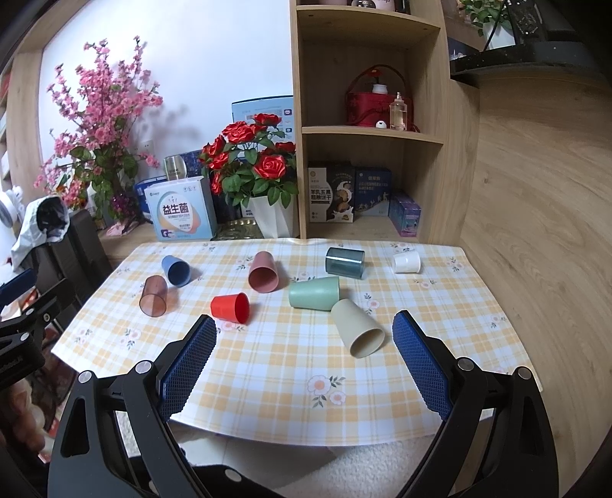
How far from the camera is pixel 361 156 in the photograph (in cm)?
91.5

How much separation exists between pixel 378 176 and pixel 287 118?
16.79 inches

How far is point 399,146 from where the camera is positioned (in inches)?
34.23

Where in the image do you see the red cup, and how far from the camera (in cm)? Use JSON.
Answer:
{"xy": [230, 307], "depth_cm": 44.7}

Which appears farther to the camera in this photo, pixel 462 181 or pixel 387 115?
pixel 387 115

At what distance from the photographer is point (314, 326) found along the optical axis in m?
0.470

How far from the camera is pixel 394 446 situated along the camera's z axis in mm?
249

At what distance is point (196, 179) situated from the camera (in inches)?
29.81

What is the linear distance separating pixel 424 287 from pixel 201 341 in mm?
583

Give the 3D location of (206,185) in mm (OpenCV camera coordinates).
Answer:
(-356, -257, 805)

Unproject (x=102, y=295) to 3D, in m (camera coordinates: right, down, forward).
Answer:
(-0.636, 0.130, 0.547)

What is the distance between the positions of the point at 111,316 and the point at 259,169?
0.577 meters

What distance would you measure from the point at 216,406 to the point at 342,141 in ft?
3.185

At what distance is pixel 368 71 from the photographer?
2.130 ft

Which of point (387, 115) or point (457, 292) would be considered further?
point (387, 115)

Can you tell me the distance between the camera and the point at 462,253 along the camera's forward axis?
2.164 ft

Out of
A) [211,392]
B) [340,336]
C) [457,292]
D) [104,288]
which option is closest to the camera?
[211,392]

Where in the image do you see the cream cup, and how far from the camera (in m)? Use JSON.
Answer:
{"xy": [357, 328], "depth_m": 0.379}

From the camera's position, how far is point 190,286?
1.933 ft
